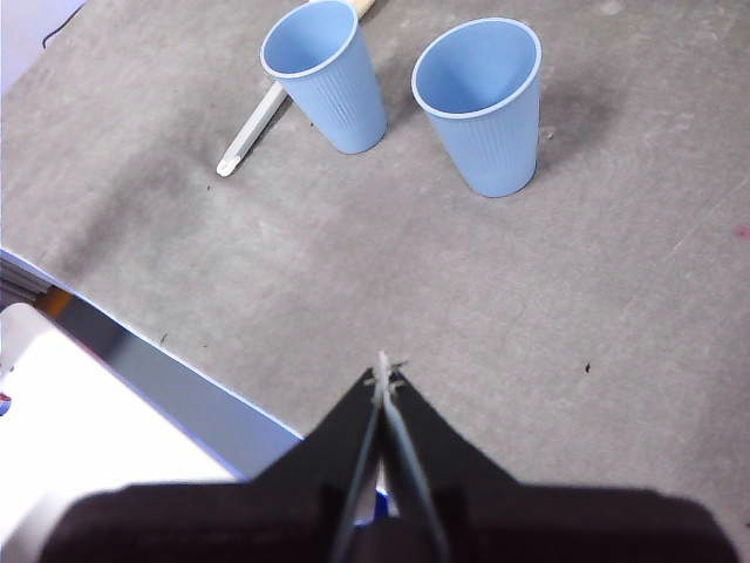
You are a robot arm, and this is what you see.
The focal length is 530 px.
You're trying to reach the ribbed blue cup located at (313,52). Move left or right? left
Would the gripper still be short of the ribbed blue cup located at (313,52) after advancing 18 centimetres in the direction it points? yes
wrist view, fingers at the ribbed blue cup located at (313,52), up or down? up
